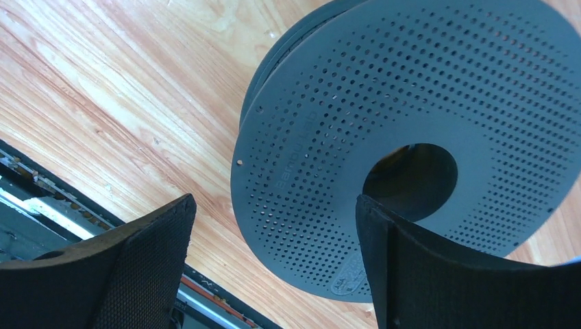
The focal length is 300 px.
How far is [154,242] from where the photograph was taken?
0.337 ft

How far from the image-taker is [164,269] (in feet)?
0.363

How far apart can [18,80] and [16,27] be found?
3.3cm

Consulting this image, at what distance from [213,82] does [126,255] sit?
13.4 centimetres

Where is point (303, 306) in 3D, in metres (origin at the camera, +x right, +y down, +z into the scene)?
(0.016, 0.155, 0.315)

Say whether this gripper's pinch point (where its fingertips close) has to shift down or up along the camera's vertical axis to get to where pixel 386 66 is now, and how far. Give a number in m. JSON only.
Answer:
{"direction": "up", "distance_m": 0.062}

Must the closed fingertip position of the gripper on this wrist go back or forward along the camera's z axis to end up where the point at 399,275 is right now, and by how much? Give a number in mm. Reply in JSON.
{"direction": "back", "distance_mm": 56}

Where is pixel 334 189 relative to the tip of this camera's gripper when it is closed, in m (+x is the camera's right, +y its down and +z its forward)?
(0.031, -0.005, 0.012)

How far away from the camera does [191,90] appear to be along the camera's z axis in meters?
0.194

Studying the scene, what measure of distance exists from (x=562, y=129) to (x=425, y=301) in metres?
0.142

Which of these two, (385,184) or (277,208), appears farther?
(385,184)

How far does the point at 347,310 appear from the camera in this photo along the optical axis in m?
0.325

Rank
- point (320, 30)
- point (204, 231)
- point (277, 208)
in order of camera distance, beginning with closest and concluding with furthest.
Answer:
point (320, 30) → point (277, 208) → point (204, 231)

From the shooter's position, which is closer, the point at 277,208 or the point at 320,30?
the point at 320,30

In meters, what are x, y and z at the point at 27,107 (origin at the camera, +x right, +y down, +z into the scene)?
(-0.171, -0.036, 0.192)

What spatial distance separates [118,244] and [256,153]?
0.252ft

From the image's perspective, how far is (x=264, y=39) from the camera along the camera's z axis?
0.599 feet

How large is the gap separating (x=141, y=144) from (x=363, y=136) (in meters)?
0.156

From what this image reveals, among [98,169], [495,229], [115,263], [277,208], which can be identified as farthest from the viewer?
[98,169]

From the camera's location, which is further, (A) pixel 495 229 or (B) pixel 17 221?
(B) pixel 17 221

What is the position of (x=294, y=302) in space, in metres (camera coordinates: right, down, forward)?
(0.007, 0.148, 0.311)

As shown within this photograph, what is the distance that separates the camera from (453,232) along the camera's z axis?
0.599ft

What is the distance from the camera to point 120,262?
8.1cm

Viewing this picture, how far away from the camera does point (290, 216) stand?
6.59 inches

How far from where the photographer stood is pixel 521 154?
158mm

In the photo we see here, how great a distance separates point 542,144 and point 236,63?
180 mm

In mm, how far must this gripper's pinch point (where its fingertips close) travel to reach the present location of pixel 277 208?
16
